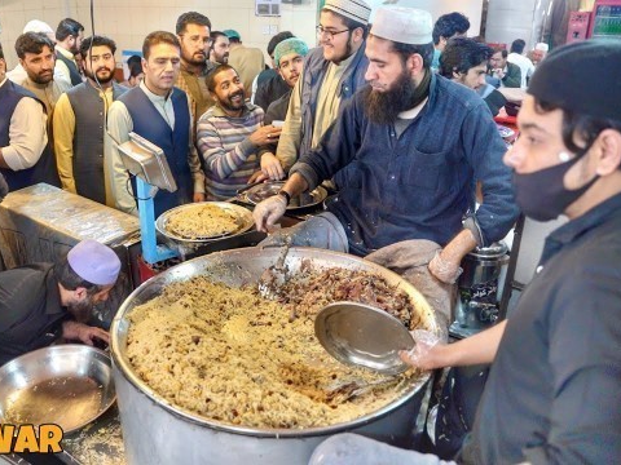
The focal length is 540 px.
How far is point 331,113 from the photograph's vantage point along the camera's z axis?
10.2 feet

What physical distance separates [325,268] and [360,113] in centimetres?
73

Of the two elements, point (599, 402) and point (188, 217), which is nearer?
point (599, 402)

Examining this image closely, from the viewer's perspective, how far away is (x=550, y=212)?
44.5 inches

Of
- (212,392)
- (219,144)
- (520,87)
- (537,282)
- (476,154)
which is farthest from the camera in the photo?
(520,87)

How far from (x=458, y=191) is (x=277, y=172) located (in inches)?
42.8

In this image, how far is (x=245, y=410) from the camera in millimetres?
1346

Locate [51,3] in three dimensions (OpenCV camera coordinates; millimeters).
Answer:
(-3787, -3354, 7688)

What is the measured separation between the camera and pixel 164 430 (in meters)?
1.33

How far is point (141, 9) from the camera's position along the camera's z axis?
8.14m

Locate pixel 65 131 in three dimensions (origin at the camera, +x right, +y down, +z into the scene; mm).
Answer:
(-1627, -674, 3500)

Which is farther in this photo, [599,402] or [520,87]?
[520,87]

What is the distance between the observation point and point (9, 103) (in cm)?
318

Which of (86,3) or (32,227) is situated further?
(86,3)

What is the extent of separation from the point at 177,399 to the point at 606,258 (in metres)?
1.00

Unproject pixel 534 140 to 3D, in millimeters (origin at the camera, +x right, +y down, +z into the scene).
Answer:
(432, -179, 1084)

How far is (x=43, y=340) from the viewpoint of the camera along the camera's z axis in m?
2.37

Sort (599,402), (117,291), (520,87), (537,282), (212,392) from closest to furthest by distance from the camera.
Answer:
(599,402) < (537,282) < (212,392) < (117,291) < (520,87)

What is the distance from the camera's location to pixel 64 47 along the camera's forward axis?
546cm

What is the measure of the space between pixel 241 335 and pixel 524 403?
867 mm

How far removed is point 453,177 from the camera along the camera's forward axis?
2.23m

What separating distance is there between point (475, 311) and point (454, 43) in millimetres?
2302

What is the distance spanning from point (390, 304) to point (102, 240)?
4.84 ft
